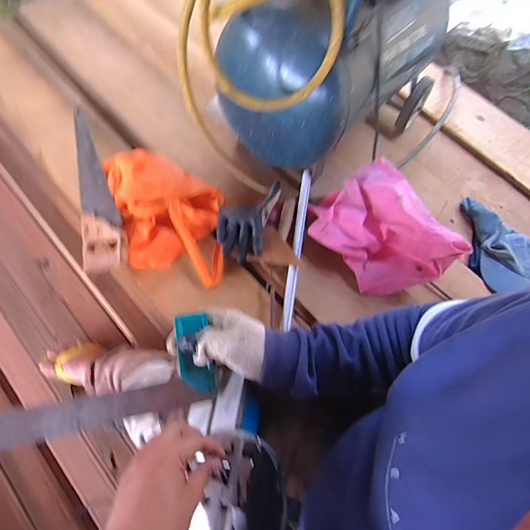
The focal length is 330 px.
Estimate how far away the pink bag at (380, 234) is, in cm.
68.0
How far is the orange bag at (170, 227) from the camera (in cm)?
71.4
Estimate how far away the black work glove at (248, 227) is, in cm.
70.0
